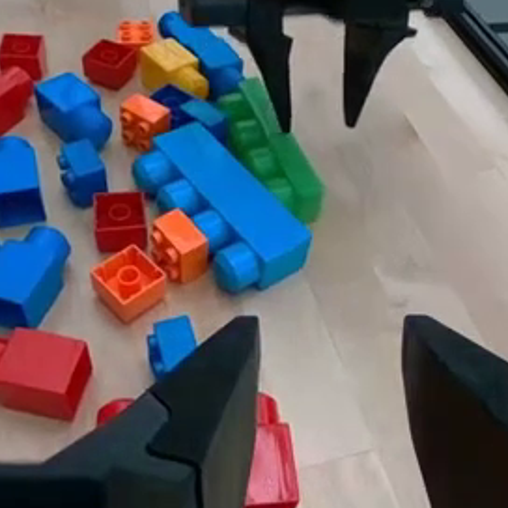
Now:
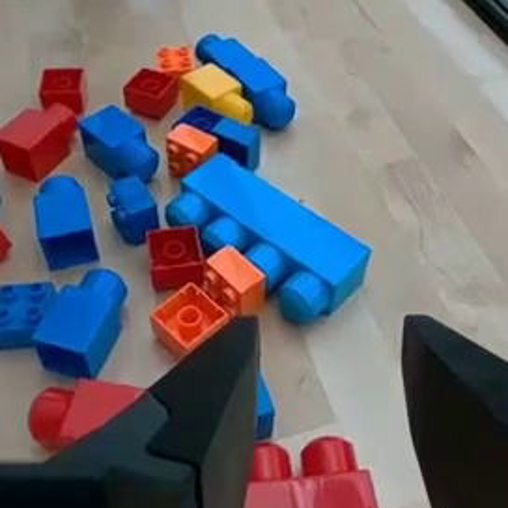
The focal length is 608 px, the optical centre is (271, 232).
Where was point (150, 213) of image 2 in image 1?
[98, 177]
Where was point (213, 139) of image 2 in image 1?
[166, 110]
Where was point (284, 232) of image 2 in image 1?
[230, 203]
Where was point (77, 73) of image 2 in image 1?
[37, 40]
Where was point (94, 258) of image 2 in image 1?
[41, 217]
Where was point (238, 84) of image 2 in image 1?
[194, 59]
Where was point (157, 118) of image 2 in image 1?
[115, 88]
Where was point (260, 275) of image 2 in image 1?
[203, 239]
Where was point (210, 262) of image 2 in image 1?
[157, 223]
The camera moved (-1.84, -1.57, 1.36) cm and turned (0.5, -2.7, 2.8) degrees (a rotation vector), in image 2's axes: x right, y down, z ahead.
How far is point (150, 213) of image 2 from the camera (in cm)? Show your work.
Same point in image 1: (98, 177)
Lens distortion: small
Without the rotation = (98, 177) rotated by (-0.5, 2.7, -2.8) degrees = (126, 191)
Parallax in x = 126 - 150 = -24 px
Pixels from centre = 126 - 271 = -145 px
Depth = (focal length * move right - pixels from centre * move ahead) / parallax = (608 * (-1.84) - (-145) * 1.36) / (-24) = (-1118.72 - (-197.2)) / (-24) = -921.52 / (-24) = 38.4 cm
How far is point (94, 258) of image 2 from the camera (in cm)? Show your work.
Same point in image 1: (41, 217)
Lens distortion: small
Without the rotation = (41, 217) rotated by (-0.5, 2.7, -2.8) degrees = (73, 233)
Parallax in y = 233 - 258 = -25 px
Pixels from centre = 233 - 232 = 1 px
Depth = (focal length * move down - pixels from centre * move ahead) / parallax = (608 * (-1.57) - 1 * 1.36) / (-25) = (-954.56 - 1.36) / (-25) = -955.92 / (-25) = 38.2 cm
